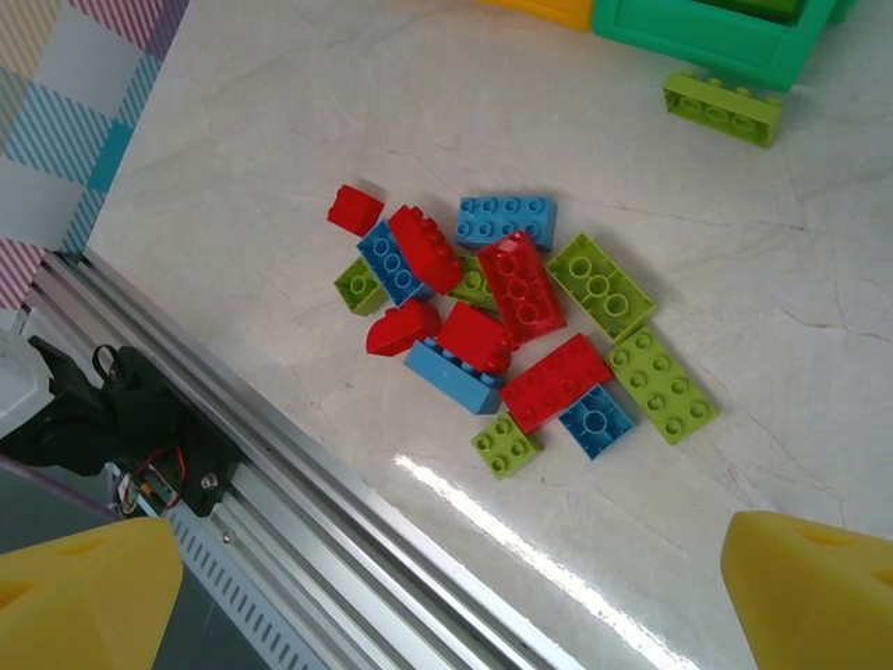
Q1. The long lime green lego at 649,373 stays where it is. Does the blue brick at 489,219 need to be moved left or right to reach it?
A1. Right.

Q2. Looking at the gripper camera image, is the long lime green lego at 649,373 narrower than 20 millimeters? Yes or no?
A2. No.

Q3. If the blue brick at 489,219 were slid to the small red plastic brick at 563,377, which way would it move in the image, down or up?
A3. Down.

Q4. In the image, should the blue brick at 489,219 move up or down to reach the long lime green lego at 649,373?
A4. Down.

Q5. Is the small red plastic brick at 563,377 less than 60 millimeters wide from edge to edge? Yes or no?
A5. Yes.

